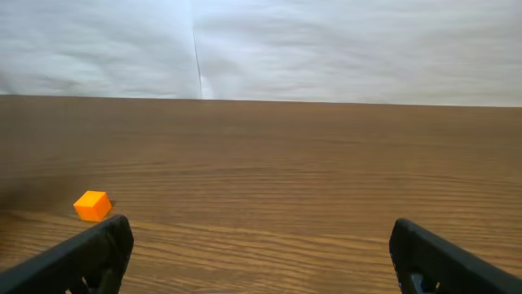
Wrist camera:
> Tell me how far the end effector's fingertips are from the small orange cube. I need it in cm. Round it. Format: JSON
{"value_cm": 30}
